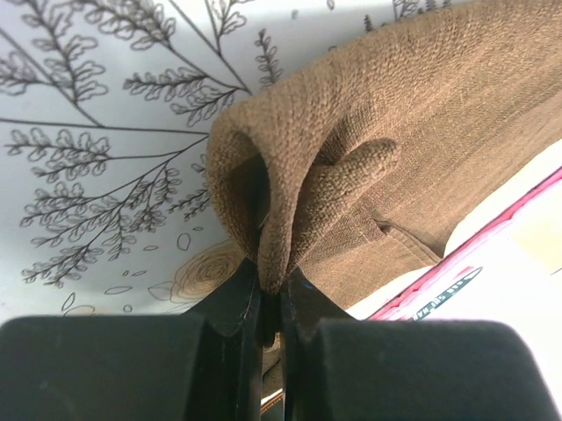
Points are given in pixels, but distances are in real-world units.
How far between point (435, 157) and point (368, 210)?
0.042m

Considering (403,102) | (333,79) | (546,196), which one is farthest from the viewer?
(546,196)

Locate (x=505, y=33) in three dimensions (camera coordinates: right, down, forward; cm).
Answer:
(7.8, -6.0, 11.4)

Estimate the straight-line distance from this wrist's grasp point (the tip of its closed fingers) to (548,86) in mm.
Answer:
161

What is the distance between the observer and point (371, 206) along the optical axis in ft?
0.552

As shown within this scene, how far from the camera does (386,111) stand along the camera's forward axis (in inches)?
4.17

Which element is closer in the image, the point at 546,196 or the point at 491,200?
the point at 491,200

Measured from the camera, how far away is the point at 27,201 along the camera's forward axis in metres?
0.075

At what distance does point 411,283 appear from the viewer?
0.436m

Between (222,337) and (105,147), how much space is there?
53 mm

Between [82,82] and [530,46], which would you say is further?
[530,46]

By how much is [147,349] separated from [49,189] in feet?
0.201

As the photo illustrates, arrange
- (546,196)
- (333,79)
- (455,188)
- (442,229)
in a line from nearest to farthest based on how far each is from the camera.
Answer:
1. (333,79)
2. (455,188)
3. (442,229)
4. (546,196)

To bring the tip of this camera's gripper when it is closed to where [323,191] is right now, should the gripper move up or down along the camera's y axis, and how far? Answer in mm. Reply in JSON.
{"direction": "up", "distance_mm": 25}

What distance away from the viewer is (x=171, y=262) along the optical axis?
0.400 ft

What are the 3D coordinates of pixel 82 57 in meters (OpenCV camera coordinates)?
(-0.034, -0.028, 0.061)

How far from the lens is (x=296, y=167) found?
86 millimetres

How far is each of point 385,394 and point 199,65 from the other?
70 millimetres

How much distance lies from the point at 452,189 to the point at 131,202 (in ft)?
0.667

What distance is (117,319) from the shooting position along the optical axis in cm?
3.3

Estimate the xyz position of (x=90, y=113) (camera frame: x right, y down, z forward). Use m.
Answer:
(-0.037, -0.020, 0.069)

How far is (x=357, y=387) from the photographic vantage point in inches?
1.27

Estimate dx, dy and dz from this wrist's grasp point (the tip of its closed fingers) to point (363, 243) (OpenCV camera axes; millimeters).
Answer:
(52, -1, 45)

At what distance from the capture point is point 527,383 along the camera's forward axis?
3.0 cm

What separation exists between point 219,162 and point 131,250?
0.137ft

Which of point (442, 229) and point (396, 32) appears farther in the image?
point (442, 229)

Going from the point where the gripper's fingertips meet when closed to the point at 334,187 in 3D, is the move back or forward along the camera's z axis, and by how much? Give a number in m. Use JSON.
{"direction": "back", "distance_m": 0.046}
